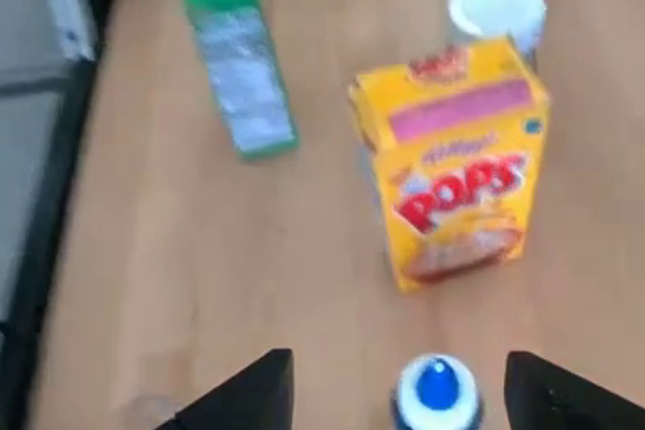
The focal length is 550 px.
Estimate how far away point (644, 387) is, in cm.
27.1
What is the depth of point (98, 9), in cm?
46.3
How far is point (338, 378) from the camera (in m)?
0.293
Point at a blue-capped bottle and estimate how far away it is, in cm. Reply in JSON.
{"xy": [435, 405], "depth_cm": 18.2}
